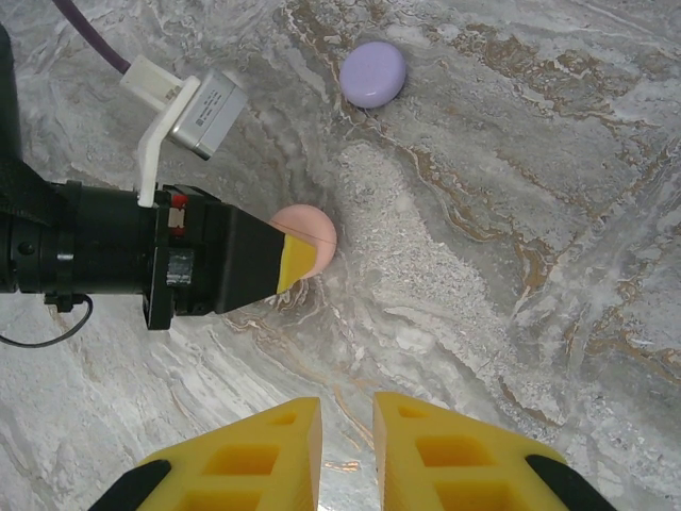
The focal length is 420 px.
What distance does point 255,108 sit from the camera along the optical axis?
0.35m

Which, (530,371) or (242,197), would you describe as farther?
(242,197)

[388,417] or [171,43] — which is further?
[171,43]

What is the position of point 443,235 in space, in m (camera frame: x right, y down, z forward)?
(0.066, -0.013, 0.272)

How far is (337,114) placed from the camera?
0.32m

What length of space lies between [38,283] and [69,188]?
42mm

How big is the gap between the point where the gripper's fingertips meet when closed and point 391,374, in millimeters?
177

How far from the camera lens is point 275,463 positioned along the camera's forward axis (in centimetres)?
6.4

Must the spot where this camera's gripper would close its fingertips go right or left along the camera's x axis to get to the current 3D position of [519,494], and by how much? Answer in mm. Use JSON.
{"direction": "right", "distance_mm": 23}

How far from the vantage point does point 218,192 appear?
1.128 feet

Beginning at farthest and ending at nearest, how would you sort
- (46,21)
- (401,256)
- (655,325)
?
(46,21), (401,256), (655,325)

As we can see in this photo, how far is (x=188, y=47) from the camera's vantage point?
1.290 ft

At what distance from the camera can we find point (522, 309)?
24.7 centimetres

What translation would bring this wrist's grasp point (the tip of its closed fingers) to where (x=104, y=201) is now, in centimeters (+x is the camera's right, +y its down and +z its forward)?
(-10.6, -5.9, 8.9)

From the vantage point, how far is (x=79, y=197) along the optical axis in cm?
17.8

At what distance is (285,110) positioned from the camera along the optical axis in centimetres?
33.8

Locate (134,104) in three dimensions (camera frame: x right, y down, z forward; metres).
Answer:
(-0.203, -0.146, 0.402)

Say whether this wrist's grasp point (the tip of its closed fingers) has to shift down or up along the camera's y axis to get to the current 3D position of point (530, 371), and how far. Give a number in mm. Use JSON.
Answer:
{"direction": "down", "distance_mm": 31}

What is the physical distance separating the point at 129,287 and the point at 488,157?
0.738 feet

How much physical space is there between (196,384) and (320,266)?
0.14 meters

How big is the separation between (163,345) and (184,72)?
9.83 inches

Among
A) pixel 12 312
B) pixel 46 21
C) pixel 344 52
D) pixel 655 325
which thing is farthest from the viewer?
pixel 46 21

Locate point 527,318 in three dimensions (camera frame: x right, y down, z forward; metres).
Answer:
(0.109, 0.038, 0.245)

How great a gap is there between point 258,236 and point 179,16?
0.33 metres

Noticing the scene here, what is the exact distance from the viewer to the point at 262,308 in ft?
1.00

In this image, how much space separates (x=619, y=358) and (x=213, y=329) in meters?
0.27

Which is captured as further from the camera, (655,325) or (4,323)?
(4,323)
